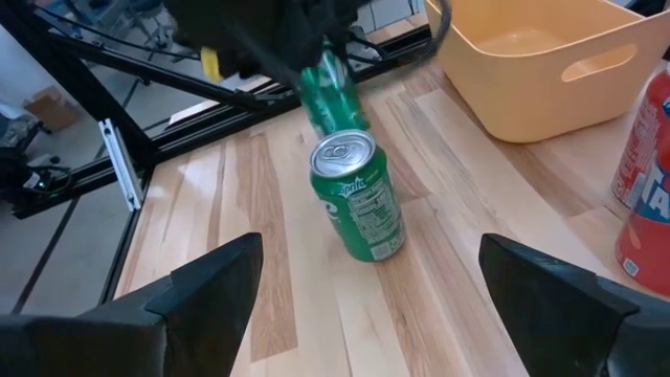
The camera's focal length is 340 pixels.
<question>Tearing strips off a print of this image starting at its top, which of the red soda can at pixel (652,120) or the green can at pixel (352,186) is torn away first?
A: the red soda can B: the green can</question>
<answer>A</answer>
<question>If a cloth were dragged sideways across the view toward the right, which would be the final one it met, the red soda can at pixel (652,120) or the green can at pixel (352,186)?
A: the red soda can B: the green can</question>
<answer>A</answer>
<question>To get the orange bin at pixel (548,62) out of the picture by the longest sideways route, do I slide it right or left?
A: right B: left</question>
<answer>B</answer>
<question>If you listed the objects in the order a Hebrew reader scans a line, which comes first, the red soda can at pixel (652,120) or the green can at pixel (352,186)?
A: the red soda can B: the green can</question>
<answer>A</answer>
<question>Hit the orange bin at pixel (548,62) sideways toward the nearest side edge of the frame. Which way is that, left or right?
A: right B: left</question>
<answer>A</answer>
